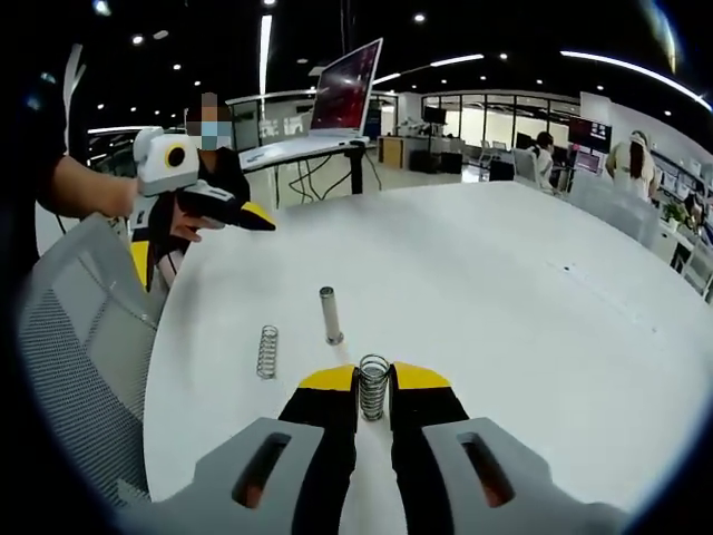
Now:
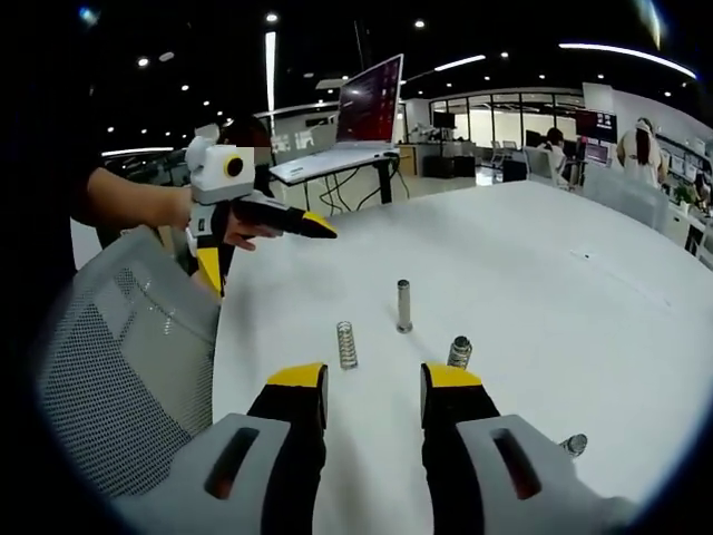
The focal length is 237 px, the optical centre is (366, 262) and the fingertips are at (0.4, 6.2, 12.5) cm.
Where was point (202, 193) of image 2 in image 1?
[144, 184]
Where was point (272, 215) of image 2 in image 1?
[213, 206]
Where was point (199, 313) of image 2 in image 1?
[149, 303]
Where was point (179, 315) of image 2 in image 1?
[131, 304]
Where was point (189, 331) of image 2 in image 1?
[140, 319]
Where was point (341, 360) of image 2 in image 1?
[258, 368]
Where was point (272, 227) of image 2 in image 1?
[214, 219]
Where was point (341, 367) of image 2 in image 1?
[258, 376]
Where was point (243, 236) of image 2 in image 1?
[190, 228]
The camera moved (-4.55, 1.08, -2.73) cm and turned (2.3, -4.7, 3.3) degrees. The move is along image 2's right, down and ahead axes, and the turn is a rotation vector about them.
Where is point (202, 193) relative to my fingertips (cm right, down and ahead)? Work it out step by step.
In image 1: (144, 184)
Lens distortion: too large to triangulate
Depth ≈ 20.2 cm
Right of the camera ≈ -17.7 cm
Down from the camera ≈ -7.5 cm
From the fingertips = (right, down, depth) - fingertips = (-17.7, -7.5, 20.2) - (0.4, 6.2, 12.5) = (-18.1, -13.7, 7.7) cm
Between the fingers? no
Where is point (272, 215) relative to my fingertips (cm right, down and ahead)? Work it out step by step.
In image 1: (213, 206)
Lens distortion: too large to triangulate
Depth ≈ 27.0 cm
Right of the camera ≈ -11.5 cm
Down from the camera ≈ -5.8 cm
From the fingertips = (right, down, depth) - fingertips = (-11.5, -5.8, 27.0) - (0.4, 6.2, 12.5) = (-11.9, -12.0, 14.5) cm
Between the fingers? no
